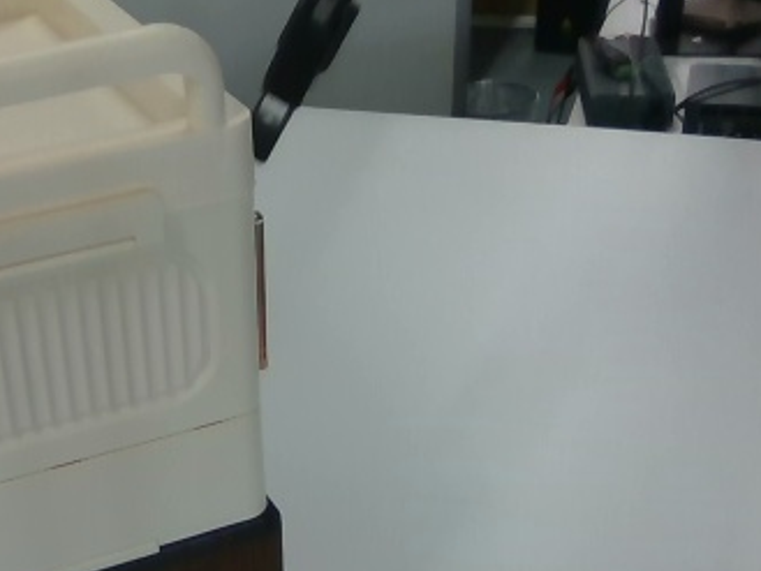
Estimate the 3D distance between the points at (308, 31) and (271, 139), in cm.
8.3
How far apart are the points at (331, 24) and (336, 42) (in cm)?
4.3
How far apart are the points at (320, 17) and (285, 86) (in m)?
0.06
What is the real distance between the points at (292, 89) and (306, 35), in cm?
4.0
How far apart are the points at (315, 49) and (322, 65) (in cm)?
3.6
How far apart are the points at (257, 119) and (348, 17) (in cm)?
8.0
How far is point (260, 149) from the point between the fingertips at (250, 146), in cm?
1.0
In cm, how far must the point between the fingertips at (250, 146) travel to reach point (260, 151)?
1.0
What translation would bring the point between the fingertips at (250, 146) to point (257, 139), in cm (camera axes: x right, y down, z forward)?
0.4, -0.1, -1.4
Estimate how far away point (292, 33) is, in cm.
81.7
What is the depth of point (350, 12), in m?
0.84
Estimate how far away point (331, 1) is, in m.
0.81
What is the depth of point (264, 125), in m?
0.87
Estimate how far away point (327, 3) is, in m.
0.81
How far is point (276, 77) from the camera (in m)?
0.85
